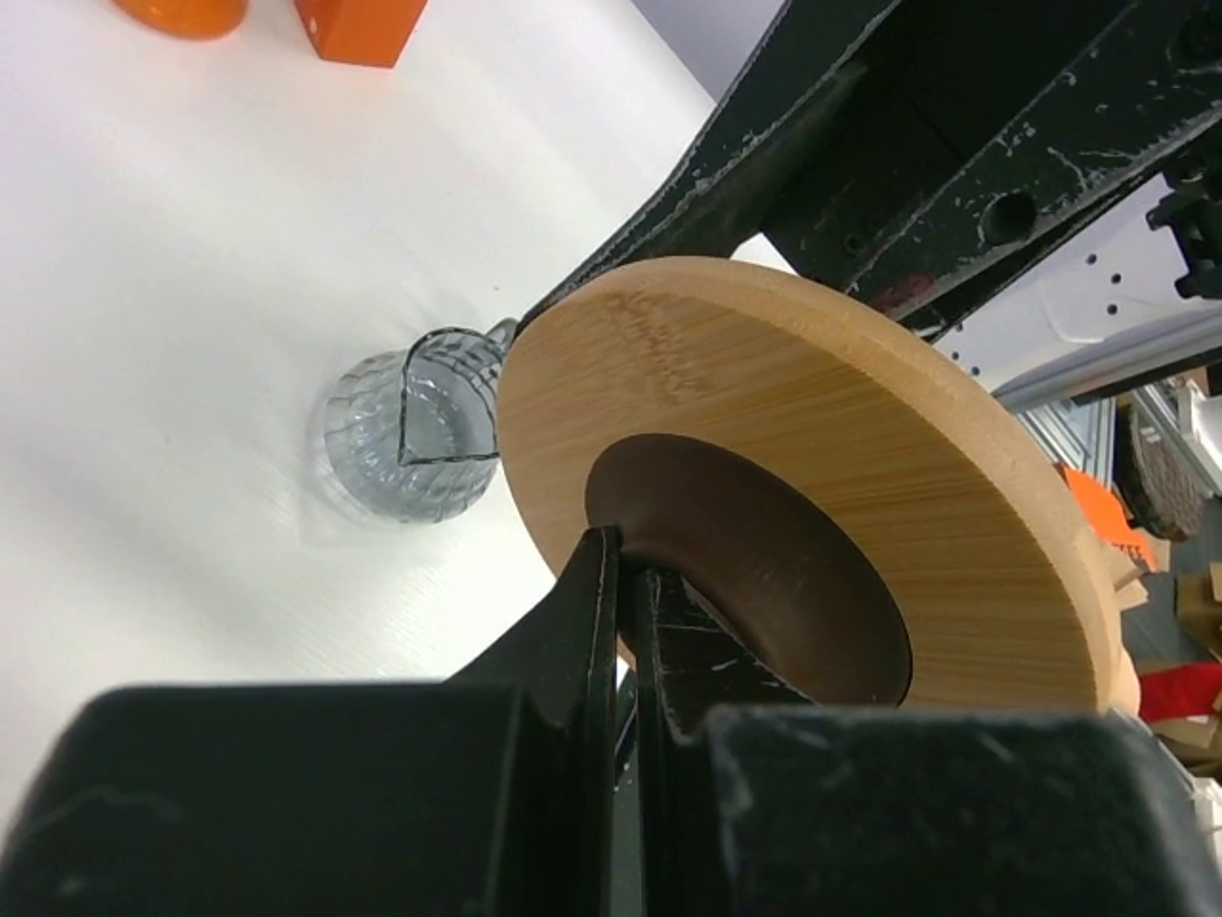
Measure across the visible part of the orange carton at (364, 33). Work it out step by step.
Actual size ≈ 6.8 cm
Opposite edges: (308, 33), (409, 33)
Apparent size = 409 − 308 = 101 px
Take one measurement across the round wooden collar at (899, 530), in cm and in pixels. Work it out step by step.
Actual size ≈ 9.6 cm
Opposite edges: (516, 343), (1118, 638)
Apparent size = √((1118 − 516)² + (638 − 343)²) = 670 px
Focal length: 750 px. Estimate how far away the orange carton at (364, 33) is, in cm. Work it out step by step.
Depth = focal length × actual size ÷ apparent size = 750 × 6.8 ÷ 101 = 50.5 cm
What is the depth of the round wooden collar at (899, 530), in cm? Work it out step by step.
Depth = focal length × actual size ÷ apparent size = 750 × 9.6 ÷ 670 = 10.7 cm
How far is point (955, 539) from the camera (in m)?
0.095
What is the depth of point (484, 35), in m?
0.620
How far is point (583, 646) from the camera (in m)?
0.089
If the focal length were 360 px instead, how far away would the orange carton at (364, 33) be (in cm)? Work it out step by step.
Depth = focal length × actual size ÷ apparent size = 360 × 6.8 ÷ 101 = 24.2 cm
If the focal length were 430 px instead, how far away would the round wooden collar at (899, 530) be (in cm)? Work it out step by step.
Depth = focal length × actual size ÷ apparent size = 430 × 9.6 ÷ 670 = 6.2 cm
